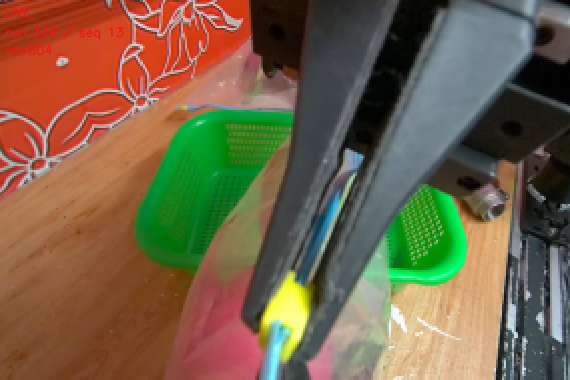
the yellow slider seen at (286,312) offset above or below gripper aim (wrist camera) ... Up: 4 centimeters.
